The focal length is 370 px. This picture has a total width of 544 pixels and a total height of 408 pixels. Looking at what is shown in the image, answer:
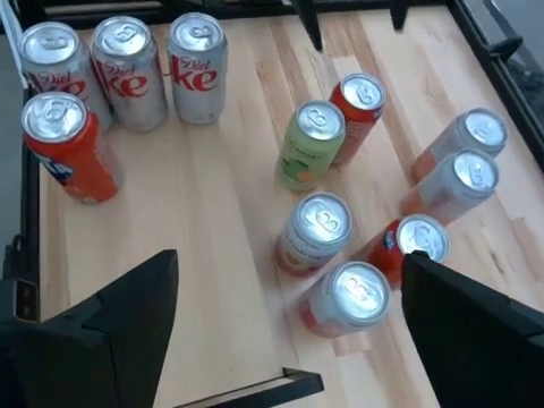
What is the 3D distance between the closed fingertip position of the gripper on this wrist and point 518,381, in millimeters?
59

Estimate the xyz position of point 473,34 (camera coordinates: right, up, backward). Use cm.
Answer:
(36.7, 31.0, -67.3)

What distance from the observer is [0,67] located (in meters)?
1.47

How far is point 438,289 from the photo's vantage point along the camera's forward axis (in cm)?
8.8

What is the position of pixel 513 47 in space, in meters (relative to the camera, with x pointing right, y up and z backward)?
(0.437, 0.284, -0.668)

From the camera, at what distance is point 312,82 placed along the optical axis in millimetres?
591

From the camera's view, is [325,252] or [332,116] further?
[332,116]

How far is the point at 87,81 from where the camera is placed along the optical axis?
0.37 m

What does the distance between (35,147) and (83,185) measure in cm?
6.7

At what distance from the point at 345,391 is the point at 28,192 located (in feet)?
1.49

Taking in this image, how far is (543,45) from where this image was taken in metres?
2.16

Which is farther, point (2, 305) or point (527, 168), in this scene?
point (527, 168)

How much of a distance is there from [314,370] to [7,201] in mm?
1294

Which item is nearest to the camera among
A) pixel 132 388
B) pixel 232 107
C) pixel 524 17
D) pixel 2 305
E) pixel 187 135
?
pixel 132 388

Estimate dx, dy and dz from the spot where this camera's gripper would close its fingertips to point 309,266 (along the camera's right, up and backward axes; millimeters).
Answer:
(36, -51, -301)

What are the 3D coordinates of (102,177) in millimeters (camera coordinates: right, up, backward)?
(-180, 28, -381)

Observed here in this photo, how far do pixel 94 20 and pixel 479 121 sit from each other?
1.906ft

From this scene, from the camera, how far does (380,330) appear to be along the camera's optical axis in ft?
1.46

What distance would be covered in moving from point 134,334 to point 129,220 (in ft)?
1.23

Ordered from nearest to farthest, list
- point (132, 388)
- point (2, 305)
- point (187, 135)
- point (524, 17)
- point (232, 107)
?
point (132, 388)
point (2, 305)
point (187, 135)
point (232, 107)
point (524, 17)

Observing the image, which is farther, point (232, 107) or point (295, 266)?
point (232, 107)

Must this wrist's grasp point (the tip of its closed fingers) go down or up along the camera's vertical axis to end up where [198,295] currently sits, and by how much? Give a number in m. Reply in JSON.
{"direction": "down", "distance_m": 0.079}

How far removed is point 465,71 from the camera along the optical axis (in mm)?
648

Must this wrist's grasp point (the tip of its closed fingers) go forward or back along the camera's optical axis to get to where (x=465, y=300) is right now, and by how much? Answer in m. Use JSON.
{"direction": "back", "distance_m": 0.030}

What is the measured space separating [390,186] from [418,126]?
12.7 centimetres

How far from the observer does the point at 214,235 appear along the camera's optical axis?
1.372 ft

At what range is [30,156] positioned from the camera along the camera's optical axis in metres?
0.47
